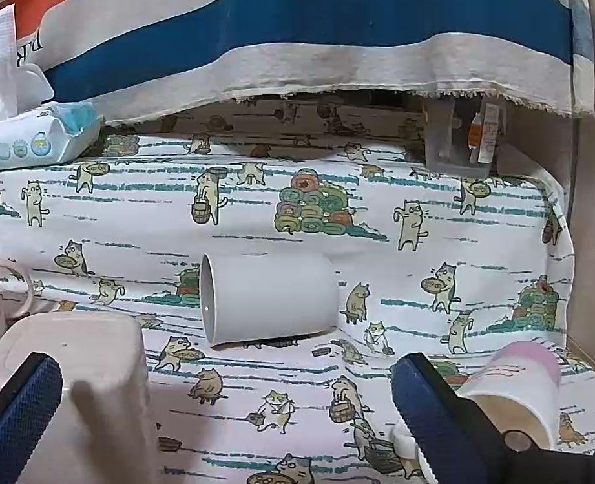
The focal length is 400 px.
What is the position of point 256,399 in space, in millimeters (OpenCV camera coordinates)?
(-26, 113, 269)

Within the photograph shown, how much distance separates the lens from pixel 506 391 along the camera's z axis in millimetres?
168

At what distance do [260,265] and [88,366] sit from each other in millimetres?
207

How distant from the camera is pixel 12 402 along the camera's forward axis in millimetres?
70

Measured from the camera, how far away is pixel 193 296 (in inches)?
15.94

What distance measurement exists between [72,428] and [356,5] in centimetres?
40.3

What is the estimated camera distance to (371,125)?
0.511 metres

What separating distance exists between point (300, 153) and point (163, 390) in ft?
0.948

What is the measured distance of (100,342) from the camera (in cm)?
14.3

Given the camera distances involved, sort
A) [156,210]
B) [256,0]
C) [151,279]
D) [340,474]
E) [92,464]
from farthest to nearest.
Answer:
[151,279] > [156,210] > [256,0] > [340,474] > [92,464]

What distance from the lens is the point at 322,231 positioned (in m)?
0.377

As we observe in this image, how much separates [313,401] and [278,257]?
0.127 meters

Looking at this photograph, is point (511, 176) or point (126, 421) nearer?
point (126, 421)

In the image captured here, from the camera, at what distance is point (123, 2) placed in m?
0.353

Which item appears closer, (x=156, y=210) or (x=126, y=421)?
(x=126, y=421)

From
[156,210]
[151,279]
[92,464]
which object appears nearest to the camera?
[92,464]

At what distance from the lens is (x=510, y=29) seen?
0.279m

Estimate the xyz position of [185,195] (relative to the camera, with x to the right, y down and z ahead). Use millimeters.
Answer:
(-106, -44, 364)

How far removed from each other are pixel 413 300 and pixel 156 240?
0.887ft

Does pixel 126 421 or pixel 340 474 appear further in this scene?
pixel 340 474

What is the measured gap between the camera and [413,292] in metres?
0.406

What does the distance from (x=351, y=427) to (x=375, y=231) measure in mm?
195

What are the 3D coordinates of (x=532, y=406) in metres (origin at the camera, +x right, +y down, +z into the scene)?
(0.116, 0.077, 0.156)
